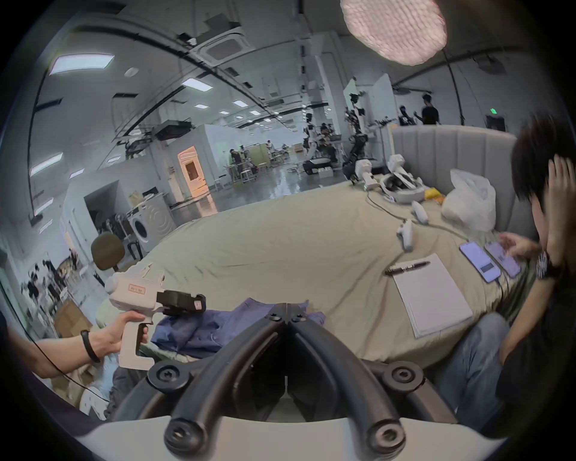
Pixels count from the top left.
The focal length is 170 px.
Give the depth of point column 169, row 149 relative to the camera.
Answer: About 5.956 meters
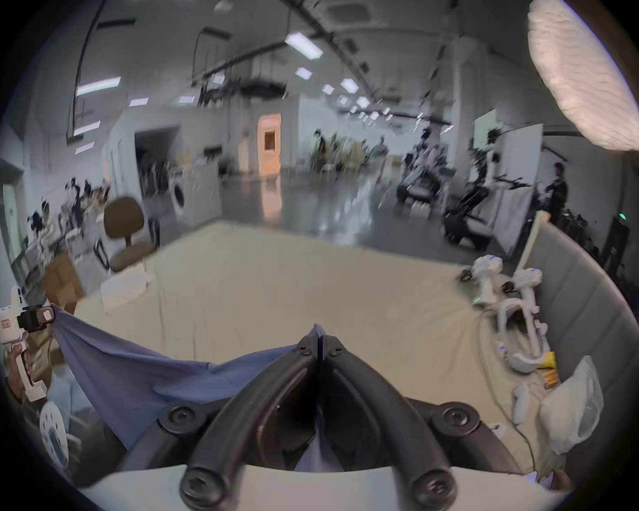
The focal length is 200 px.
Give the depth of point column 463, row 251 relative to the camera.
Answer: About 1.930 meters
